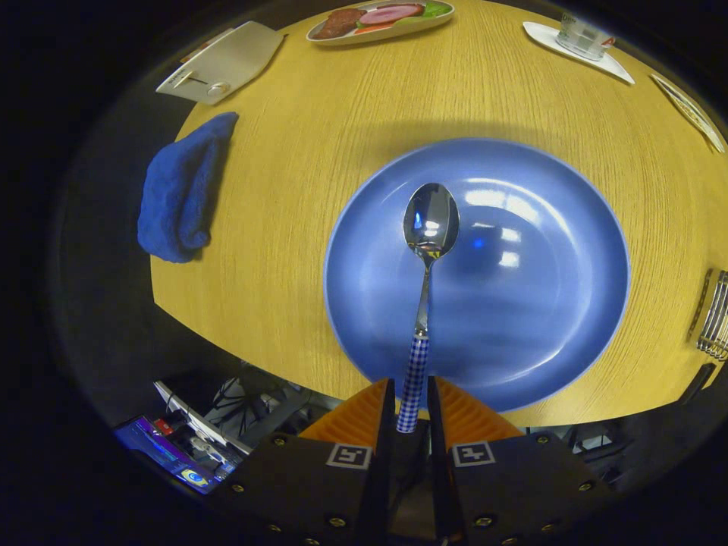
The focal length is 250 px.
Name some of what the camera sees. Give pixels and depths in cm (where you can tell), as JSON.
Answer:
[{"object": "blue plate", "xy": [544, 303], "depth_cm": 13.0}, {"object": "glass", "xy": [584, 34]}, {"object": "blue cloth", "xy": [181, 189]}, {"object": "screen", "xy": [173, 451]}, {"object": "spoon", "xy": [429, 227], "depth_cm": 13.5}]

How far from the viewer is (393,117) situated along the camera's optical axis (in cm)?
16.0

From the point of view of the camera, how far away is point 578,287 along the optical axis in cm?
11.9

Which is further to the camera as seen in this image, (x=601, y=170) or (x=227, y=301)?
(x=227, y=301)

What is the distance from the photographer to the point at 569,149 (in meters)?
0.11

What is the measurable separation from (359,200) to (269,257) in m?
0.11

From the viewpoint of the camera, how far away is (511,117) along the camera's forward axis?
12.7 cm

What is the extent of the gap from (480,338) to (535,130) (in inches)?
7.21

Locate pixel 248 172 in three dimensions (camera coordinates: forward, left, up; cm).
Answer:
(21.6, 12.3, 11.6)

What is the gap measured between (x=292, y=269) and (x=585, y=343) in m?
0.23

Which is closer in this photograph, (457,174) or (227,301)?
(457,174)

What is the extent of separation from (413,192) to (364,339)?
0.11 metres

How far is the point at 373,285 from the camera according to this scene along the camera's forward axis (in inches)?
6.47

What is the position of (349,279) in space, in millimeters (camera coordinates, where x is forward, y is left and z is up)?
(159, 9, -5)

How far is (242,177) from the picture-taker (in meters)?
0.22

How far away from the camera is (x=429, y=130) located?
15.2 cm

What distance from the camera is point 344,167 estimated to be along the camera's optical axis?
0.584 ft

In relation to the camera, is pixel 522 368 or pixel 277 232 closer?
pixel 522 368
